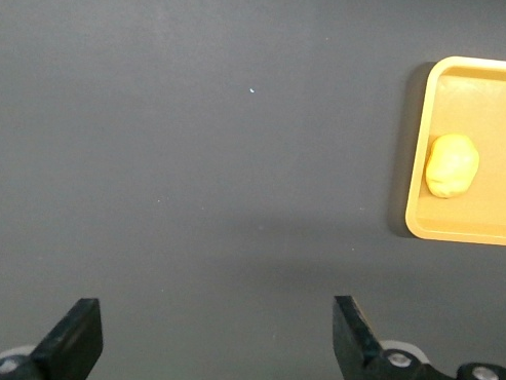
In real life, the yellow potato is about 90 millimeters long.
